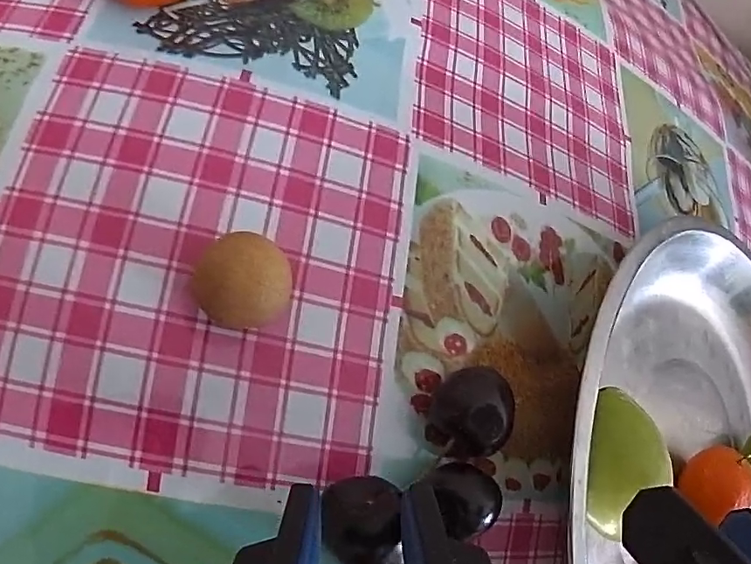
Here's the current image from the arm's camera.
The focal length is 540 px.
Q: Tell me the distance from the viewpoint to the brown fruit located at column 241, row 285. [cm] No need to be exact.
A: 13 centimetres
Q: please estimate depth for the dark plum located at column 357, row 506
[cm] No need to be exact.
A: 13 centimetres
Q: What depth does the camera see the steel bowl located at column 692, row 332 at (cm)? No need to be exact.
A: 24 centimetres
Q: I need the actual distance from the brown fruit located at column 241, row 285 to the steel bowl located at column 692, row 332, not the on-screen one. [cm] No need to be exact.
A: 23 centimetres
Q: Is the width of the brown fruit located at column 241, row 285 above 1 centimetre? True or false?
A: True
